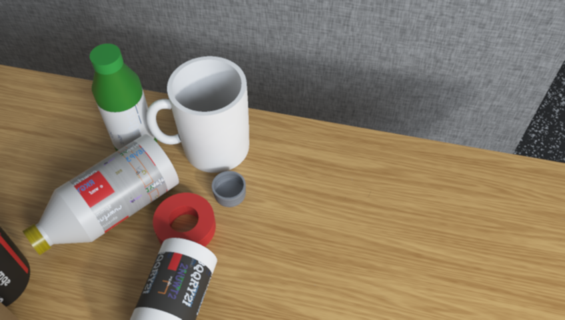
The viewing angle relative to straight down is 35 degrees.
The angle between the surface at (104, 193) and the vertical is 60 degrees.
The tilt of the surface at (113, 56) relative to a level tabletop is 1 degree.
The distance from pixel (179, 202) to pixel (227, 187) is 6 centimeters.
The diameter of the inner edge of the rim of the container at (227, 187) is 3 centimeters.
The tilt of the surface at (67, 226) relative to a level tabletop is 55 degrees.
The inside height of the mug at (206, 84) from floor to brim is 10 centimeters.
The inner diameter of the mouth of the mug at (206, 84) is 7 centimeters.
